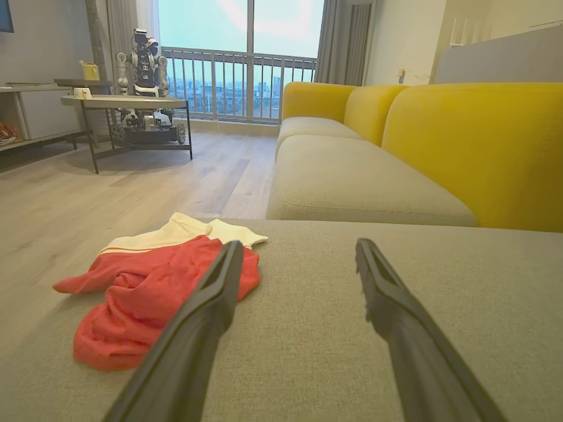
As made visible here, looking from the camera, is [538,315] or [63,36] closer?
[538,315]

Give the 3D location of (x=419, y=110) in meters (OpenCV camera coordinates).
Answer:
(0.608, -0.443, 1.237)

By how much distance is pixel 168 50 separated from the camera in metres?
3.751

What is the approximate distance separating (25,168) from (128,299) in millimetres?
2369

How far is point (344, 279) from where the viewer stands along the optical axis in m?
0.358

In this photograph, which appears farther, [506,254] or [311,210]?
[311,210]

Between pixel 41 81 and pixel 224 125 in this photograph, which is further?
pixel 224 125

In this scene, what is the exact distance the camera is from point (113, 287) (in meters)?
0.273

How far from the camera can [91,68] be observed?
8.668 feet

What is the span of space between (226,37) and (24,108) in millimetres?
2507

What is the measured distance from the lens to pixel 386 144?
1.588 meters

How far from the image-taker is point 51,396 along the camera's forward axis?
0.225 metres

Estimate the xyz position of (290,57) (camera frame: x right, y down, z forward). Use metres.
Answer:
(0.115, -1.952, 3.694)

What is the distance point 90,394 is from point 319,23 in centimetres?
417.0

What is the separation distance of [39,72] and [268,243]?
308.6cm

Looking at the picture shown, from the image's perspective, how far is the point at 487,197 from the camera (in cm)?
75.1

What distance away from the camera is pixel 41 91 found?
2.097 meters
